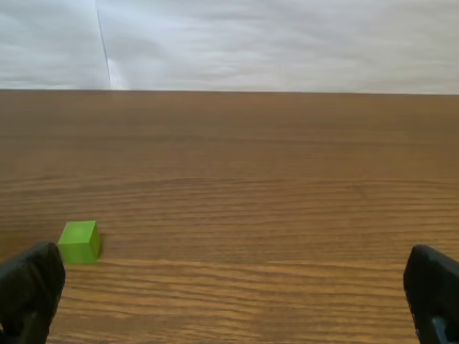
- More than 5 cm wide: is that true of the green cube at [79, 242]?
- No
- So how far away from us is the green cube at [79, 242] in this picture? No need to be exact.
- 0.29 m
